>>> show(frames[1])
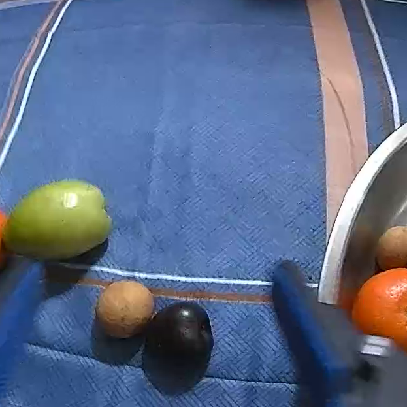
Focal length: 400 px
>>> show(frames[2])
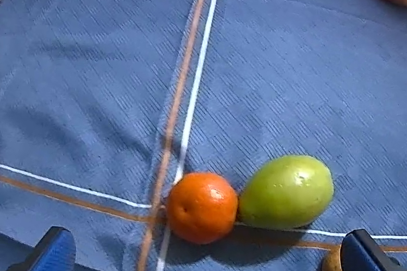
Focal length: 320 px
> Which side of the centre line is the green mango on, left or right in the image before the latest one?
left
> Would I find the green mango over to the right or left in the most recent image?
right
